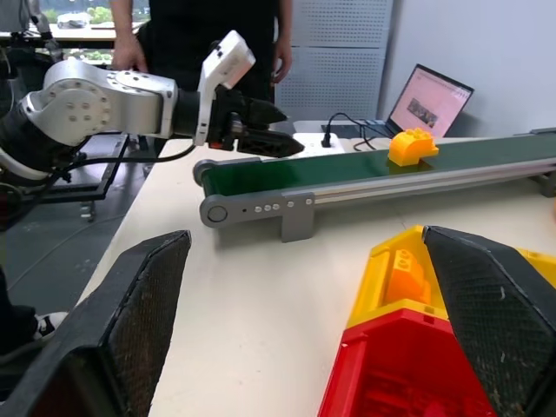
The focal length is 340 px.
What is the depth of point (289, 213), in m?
0.408
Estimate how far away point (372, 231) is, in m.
0.453
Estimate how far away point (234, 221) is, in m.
0.392
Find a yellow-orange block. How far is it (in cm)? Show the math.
Pixel: (412, 145)
Edges: (403, 132), (418, 163)
Size in pixels = √((418 − 403)² + (163 − 132)²) = 34 px
Physical size ≈ 4.9 cm
Distance = focal length × physical size ÷ size in pixels = 340 × 4.9 ÷ 34 = 49.0 cm
